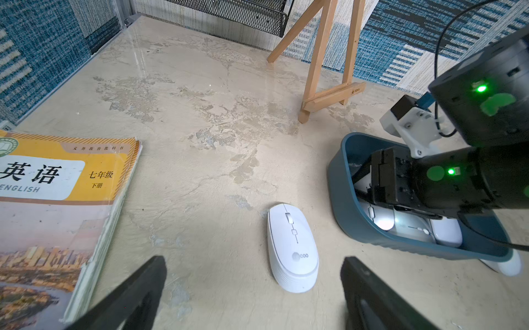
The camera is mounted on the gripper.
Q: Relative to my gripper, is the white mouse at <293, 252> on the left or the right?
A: Looks like right.
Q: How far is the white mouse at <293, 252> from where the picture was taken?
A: Approximately 8.3 inches.
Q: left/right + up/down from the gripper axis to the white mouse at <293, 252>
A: Move 1.7 inches right and 3.7 inches down.
